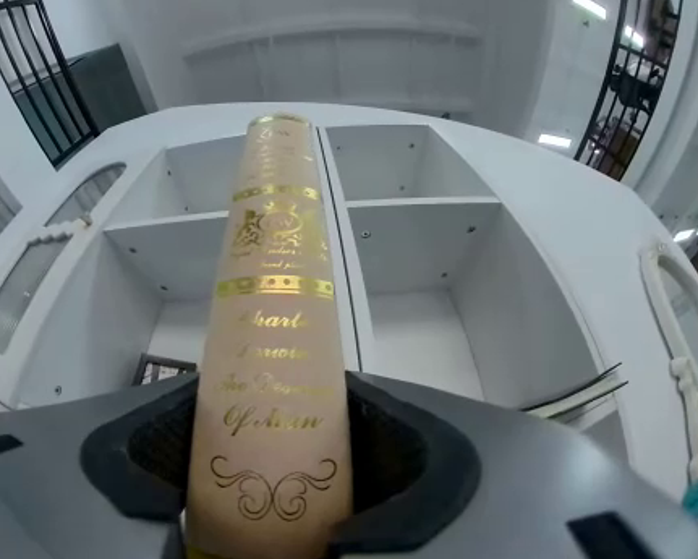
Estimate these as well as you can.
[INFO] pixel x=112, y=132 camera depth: 1.39 meters
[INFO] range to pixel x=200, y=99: 2.88 meters
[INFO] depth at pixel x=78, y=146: 1.16 meters
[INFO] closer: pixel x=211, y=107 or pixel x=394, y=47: Pixel x=211, y=107
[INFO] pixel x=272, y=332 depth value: 0.07 meters
